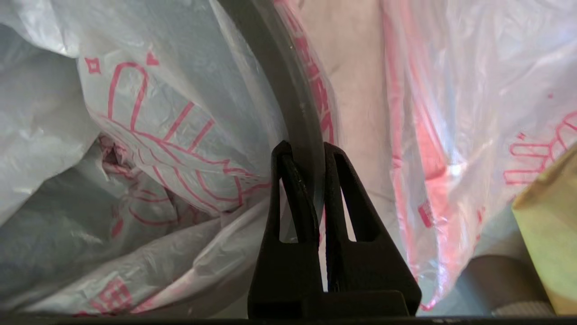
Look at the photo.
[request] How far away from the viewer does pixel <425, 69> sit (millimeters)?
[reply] 278 millimeters from the camera.
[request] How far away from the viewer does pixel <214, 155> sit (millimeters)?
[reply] 160 millimeters from the camera.
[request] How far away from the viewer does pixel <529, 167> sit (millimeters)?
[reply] 325 millimeters from the camera.
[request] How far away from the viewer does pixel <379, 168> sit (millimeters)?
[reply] 459 millimeters from the camera.
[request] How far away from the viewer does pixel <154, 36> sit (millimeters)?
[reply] 128 millimeters from the camera.
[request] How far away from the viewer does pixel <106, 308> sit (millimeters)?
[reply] 172 millimeters from the camera.
